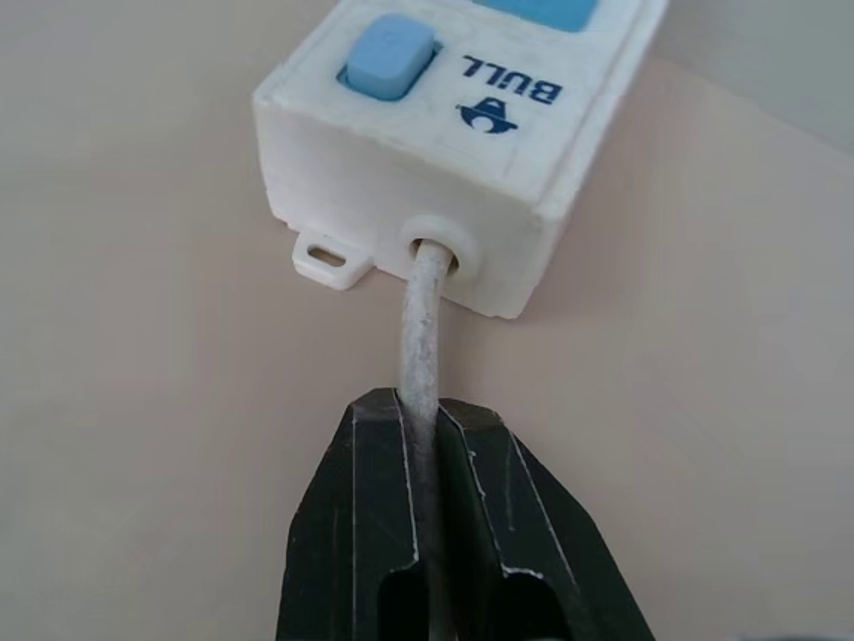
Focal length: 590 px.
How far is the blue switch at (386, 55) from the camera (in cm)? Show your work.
Physical size ≈ 1.4 cm
Edge pixels: (359, 37), (417, 76)
Apparent size = sqrt((417 - 359)^2 + (76 - 37)^2) = 70 px
Distance = focal length * physical size / apparent size = 590 * 1.4 / 70 = 11.8 cm
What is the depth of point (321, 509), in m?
0.07
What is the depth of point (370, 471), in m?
0.07
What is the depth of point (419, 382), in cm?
9.3
